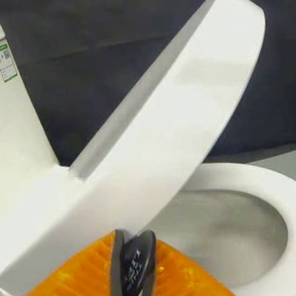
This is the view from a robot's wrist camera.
Prompt: What's the range from the camera to pixel [6, 23]? Roughly is fine. Don't use digits.
Response: One thousand millimetres.

Prompt: the depth at pixel [273, 82]? Roughly is fine. Don't use digits.
Response: One thousand one hundred six millimetres.

Prompt: How much distance lies between pixel [125, 12] and pixel [21, 206], point to point? Roughly is fine. Don't use digits.
Response: Eight hundred fifty-two millimetres.

